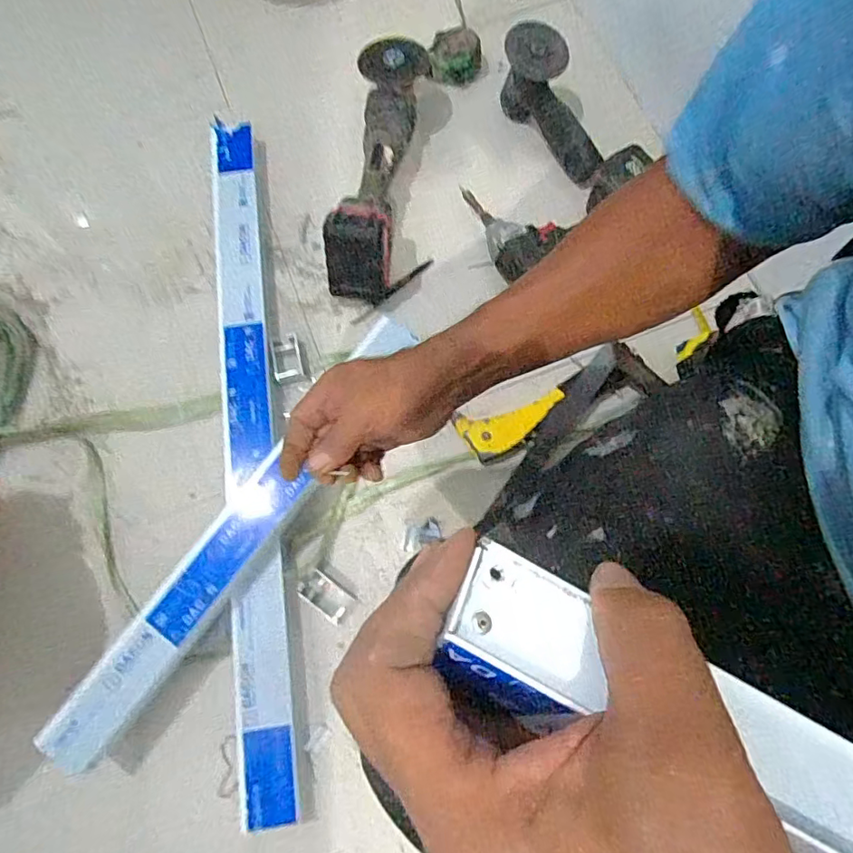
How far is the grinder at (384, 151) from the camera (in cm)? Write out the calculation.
Opposite edges: (394, 37), (353, 299)
Actual size ≈ 37.1 cm
Size in the image = sqrt((394 - 353)^2 + (299 - 37)^2) = 265 px
Focal length ≈ 540 px
Depth = focal length * actual size / size in the image = 540 * 37.1 / 265 = 75.6 cm
